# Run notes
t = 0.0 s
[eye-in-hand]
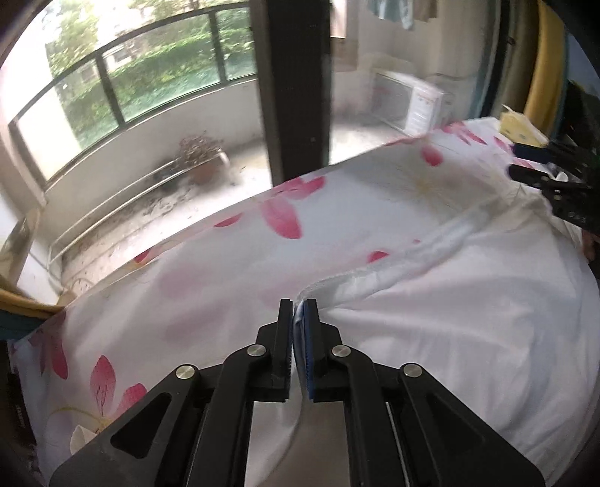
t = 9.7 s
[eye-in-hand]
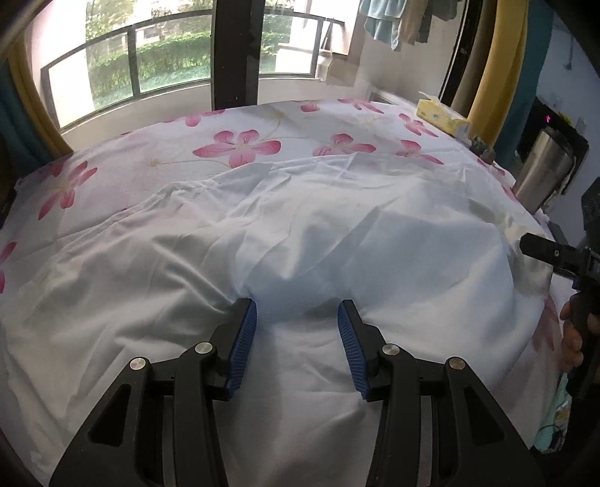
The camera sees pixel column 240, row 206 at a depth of 17.6cm.
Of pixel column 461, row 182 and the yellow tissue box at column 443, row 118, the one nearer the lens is pixel column 461, row 182.
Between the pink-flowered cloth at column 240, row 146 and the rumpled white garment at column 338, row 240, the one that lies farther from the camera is the pink-flowered cloth.
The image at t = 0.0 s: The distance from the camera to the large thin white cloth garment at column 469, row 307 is 12.8cm.
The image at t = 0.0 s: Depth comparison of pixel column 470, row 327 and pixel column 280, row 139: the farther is pixel column 280, row 139.
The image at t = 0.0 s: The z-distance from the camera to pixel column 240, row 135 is 145.4cm.
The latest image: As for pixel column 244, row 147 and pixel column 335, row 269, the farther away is pixel column 244, row 147.
